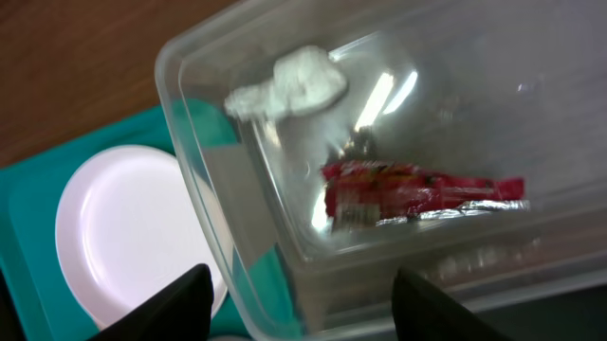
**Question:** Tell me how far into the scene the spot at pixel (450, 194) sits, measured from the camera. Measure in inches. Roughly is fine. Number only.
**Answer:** 8

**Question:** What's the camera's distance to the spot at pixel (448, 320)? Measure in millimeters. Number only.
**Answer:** 61

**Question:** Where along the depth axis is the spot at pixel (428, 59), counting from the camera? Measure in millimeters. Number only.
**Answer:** 235

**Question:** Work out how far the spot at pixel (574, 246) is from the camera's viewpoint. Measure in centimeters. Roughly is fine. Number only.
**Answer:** 23

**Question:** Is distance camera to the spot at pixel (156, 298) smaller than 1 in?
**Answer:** no

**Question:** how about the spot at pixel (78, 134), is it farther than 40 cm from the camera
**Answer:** no

